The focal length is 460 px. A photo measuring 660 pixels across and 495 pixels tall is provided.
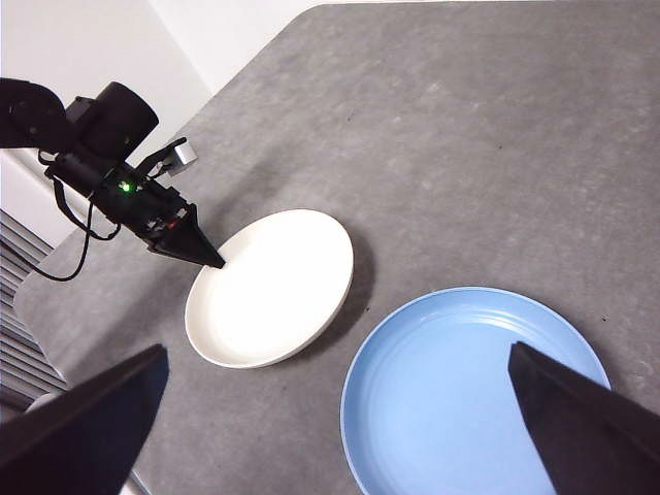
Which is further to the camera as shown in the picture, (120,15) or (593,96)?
(120,15)

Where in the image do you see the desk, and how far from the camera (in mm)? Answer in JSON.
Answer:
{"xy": [494, 134], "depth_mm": 540}

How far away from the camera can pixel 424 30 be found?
73.4 cm

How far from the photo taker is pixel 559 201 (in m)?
0.453

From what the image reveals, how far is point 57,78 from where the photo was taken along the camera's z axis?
120.0 cm

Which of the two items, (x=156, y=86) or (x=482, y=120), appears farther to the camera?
(x=156, y=86)

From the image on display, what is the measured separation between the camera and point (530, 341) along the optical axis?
375mm

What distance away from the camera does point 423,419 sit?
0.371 meters

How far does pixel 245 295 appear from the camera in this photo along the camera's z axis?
516 millimetres

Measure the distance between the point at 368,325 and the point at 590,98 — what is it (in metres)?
0.354

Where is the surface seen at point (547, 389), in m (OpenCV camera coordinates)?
(0.046, 0.031, 0.102)

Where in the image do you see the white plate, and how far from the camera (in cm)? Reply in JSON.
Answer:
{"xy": [272, 290], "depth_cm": 50.7}

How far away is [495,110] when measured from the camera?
56.3 cm

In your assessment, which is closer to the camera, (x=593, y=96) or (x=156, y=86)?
(x=593, y=96)

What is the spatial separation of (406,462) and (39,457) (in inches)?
12.75

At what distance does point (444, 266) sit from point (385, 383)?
131mm

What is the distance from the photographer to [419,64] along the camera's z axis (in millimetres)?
684

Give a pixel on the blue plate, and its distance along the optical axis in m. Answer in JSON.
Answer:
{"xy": [474, 393], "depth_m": 0.369}

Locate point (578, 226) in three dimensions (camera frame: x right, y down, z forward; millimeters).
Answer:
(220, -18, 430)

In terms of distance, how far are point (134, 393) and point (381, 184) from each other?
479 millimetres
